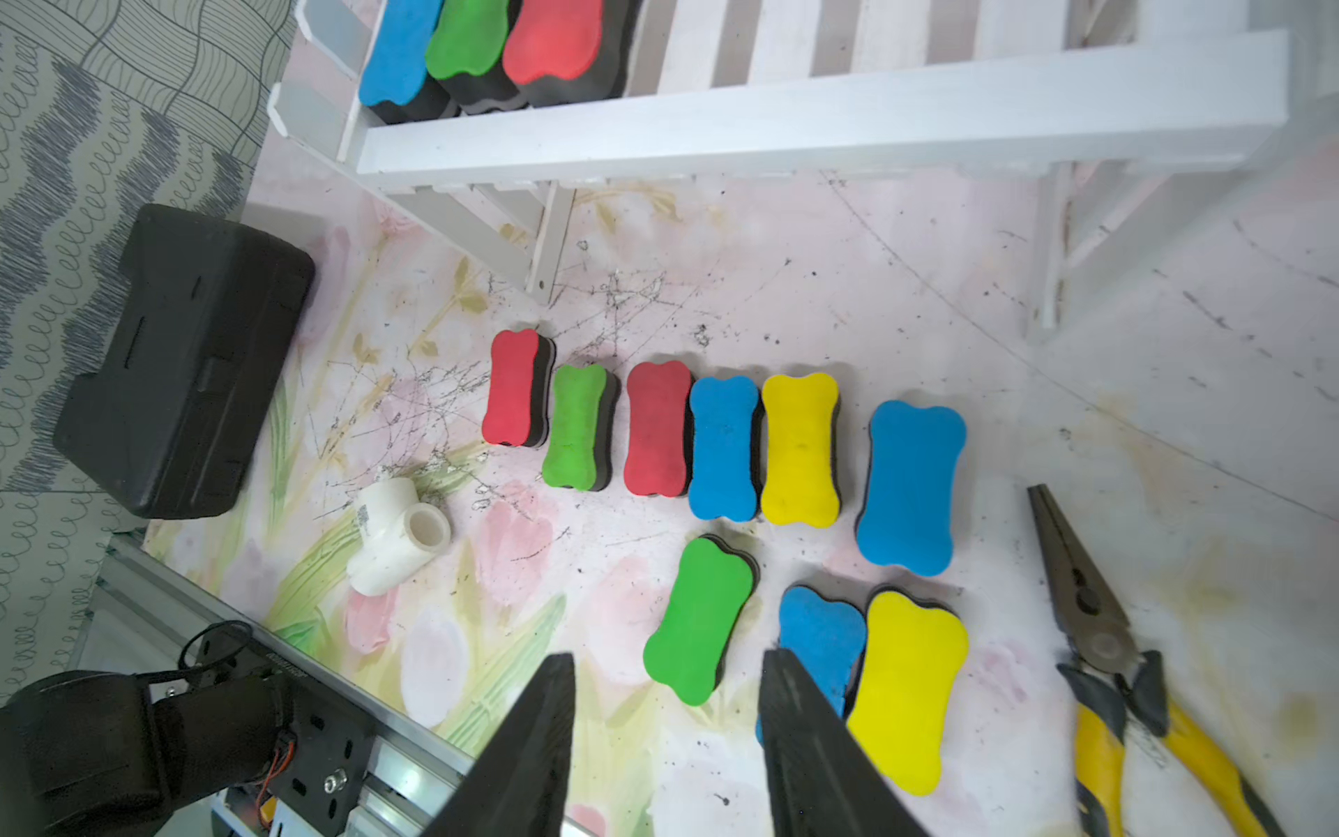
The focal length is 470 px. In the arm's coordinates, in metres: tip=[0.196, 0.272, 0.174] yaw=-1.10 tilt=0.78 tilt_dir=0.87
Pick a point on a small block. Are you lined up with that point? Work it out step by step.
Small block: at (918, 635)
Where the gripper would land, going straight down: (777, 591)
Error right in the image ≈ 0.062 m
Error up in the image ≈ -0.013 m
Image right, in the arm's axes = (cos(yaw), sin(yaw)) = (cos(-1.10), sin(-1.10)) = (0.454, -0.891)
Image up, in the arm's axes = (-sin(yaw), cos(yaw)) = (0.891, 0.454)
Move = error right * image right + error up * image up = 0.062 * (0.454, -0.891) + (-0.013) * (0.891, 0.454) = (0.017, -0.061) m
Target = tip + move = (0.196, 0.272) + (0.017, -0.061) = (0.213, 0.211) m
Length of the move = sqrt(0.017^2 + (-0.061)^2) = 0.063 m
Lined up (within 0.02 m)? 0.063 >= 0.02, so no
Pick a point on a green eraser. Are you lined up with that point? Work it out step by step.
Green eraser: at (718, 573)
Where the gripper would land, going straight down: (777, 591)
Error right in the image ≈ -0.025 m
Error up in the image ≈ 0.008 m
Image right, in the arm's axes = (cos(yaw), sin(yaw)) = (cos(-1.10), sin(-1.10)) = (0.454, -0.891)
Image up, in the arm's axes = (-sin(yaw), cos(yaw)) = (0.891, 0.454)
Move = error right * image right + error up * image up = -0.025 * (0.454, -0.891) + 0.008 * (0.891, 0.454) = (-0.004, 0.026) m
Target = tip + move = (0.196, 0.272) + (-0.004, 0.026) = (0.192, 0.298) m
Length of the move = sqrt((-0.004)^2 + 0.026^2) = 0.026 m
Lined up (within 0.02 m)? 0.026 >= 0.02, so no
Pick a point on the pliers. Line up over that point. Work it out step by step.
Pliers: at (1118, 684)
Where the gripper would land, going straight down: (777, 591)
Error right in the image ≈ 0.131 m
Error up in the image ≈ -0.026 m
Image right, in the arm's axes = (cos(yaw), sin(yaw)) = (cos(-1.10), sin(-1.10)) = (0.454, -0.891)
Image up, in the arm's axes = (-sin(yaw), cos(yaw)) = (0.891, 0.454)
Move = error right * image right + error up * image up = 0.131 * (0.454, -0.891) + (-0.026) * (0.891, 0.454) = (0.036, -0.129) m
Target = tip + move = (0.196, 0.272) + (0.036, -0.129) = (0.232, 0.143) m
Length of the move = sqrt(0.036^2 + (-0.129)^2) = 0.134 m
Lined up to begin with (within 0.02 m)? 0.134 >= 0.02, so no
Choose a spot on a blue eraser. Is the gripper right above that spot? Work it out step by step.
Blue eraser: at (918, 440)
Where the gripper would land, going straight down: (777, 591)
Error right in the image ≈ 0.069 m
Error up in the image ≈ 0.066 m
Image right, in the arm's axes = (cos(yaw), sin(yaw)) = (cos(-1.10), sin(-1.10)) = (0.454, -0.891)
Image up, in the arm's axes = (-sin(yaw), cos(yaw)) = (0.891, 0.454)
Move = error right * image right + error up * image up = 0.069 * (0.454, -0.891) + 0.066 * (0.891, 0.454) = (0.090, -0.032) m
Target = tip + move = (0.196, 0.272) + (0.090, -0.032) = (0.286, 0.240) m
Length of the move = sqrt(0.090^2 + (-0.032)^2) = 0.096 m
Lined up (within 0.02 m)? 0.096 >= 0.02, so no
